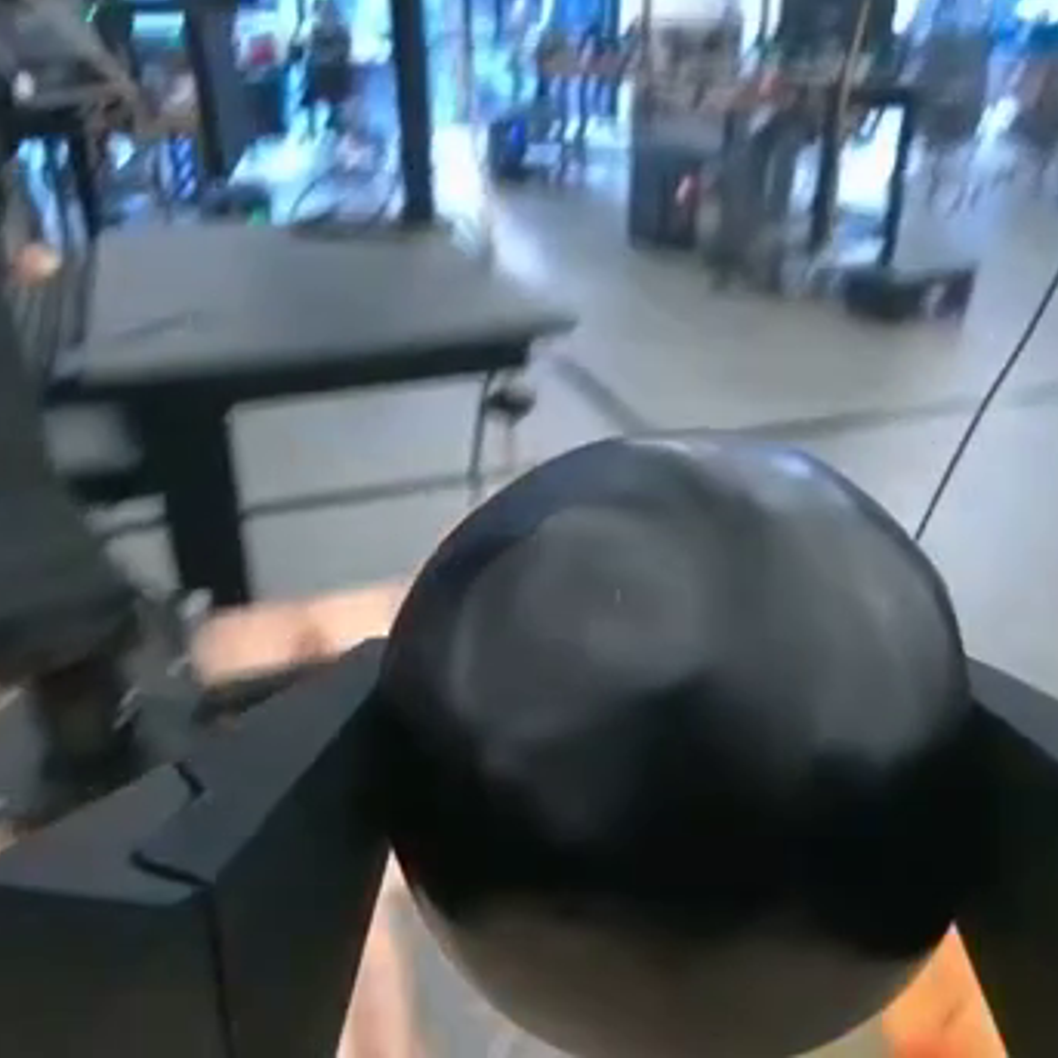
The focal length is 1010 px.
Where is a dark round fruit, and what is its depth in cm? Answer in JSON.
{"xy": [680, 683], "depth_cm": 7.7}
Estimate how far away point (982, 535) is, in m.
2.730
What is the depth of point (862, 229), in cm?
501.3
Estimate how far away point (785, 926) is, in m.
0.078
